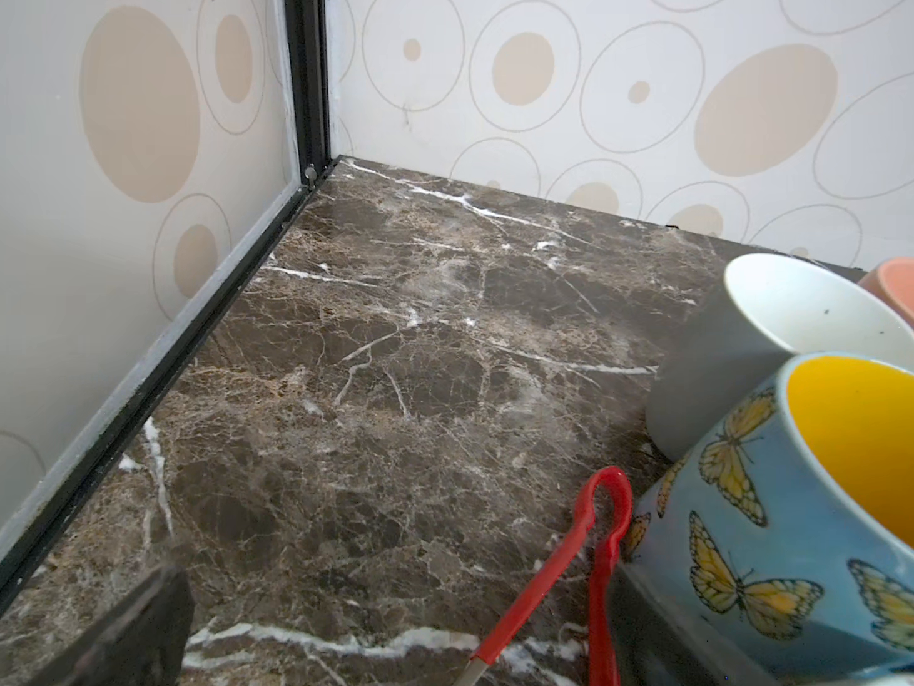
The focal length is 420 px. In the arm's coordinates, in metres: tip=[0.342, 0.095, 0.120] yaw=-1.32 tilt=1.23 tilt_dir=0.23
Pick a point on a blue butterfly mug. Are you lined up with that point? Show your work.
Blue butterfly mug: at (846, 527)
Going straight down, the gripper lands at: (376, 679)
Gap right in the image ≈ 0.126 m
Gap up in the image ≈ 0.018 m
Image right, in the arm's axes = (cos(yaw), sin(yaw)) = (cos(-1.32), sin(-1.32)) = (0.248, -0.969)
Image up, in the arm's axes = (-sin(yaw), cos(yaw)) = (0.969, 0.248)
Move = gap right × image right + gap up × image up = 0.126 × (0.248, -0.969) + 0.018 × (0.969, 0.248) = (0.049, -0.118) m
Goal = tip + move = (0.342, 0.095) + (0.049, -0.118) = (0.391, -0.023) m
Length of the move = √(0.049² + (-0.118)²) = 0.128 m
Lined up (within 0.02 m)? 0.128 ≥ 0.02, so no
